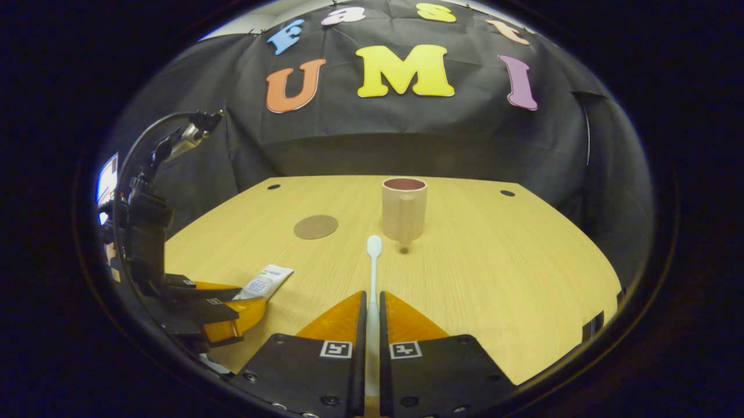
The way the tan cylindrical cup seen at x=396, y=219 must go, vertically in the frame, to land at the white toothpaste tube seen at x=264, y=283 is down.
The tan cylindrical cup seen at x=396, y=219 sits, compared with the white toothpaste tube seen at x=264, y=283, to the right in the photo.
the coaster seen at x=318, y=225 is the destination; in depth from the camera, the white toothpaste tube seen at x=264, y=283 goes farther
